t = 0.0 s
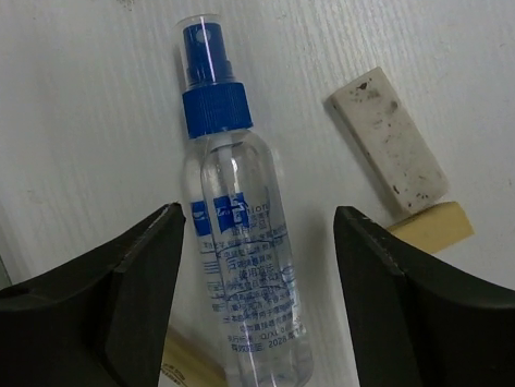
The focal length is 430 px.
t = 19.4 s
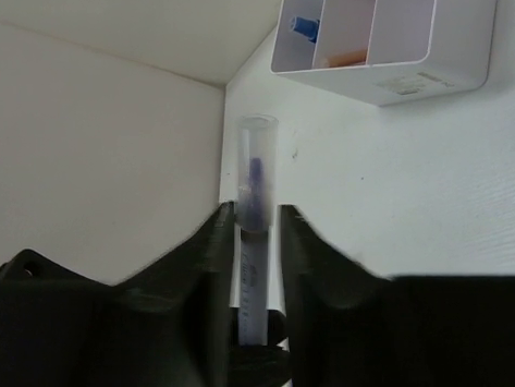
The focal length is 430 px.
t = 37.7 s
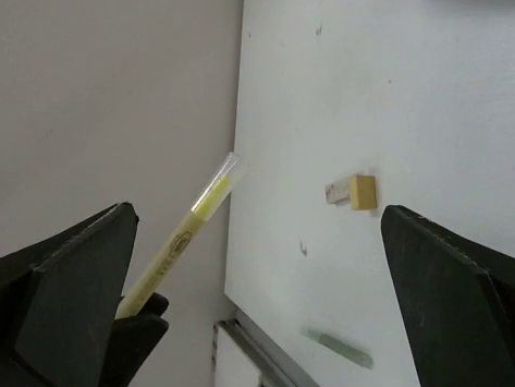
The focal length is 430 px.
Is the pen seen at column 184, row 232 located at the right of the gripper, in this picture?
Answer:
no
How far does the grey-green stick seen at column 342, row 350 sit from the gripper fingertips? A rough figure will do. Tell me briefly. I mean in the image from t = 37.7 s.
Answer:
I'd put it at 34 cm.
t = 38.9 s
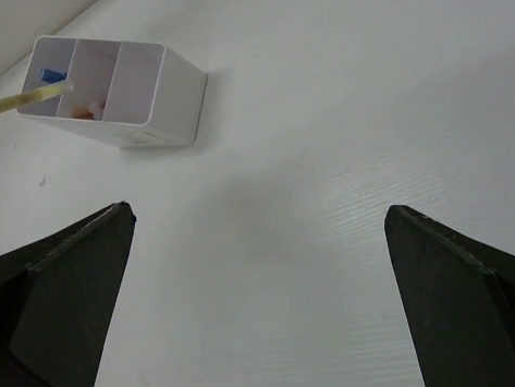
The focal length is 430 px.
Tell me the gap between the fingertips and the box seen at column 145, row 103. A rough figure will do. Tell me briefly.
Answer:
Roughly 36 cm.
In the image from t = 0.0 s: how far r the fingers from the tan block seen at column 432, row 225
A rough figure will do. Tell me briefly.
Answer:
About 6 cm straight-line.
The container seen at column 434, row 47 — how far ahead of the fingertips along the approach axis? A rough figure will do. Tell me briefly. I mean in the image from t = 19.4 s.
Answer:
I'd say 20 cm.
